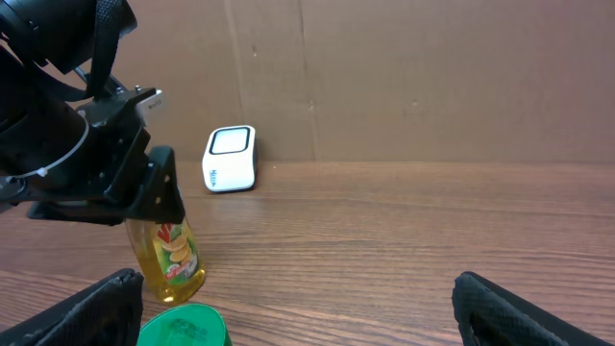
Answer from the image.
- Still short of the bottle after the jaws advance 30 cm straight ahead? Return a boolean.
- false
- Which way should the end effector shift to line up with the bottle, left or right? Reply in plain English.
- Going by the photo, left.
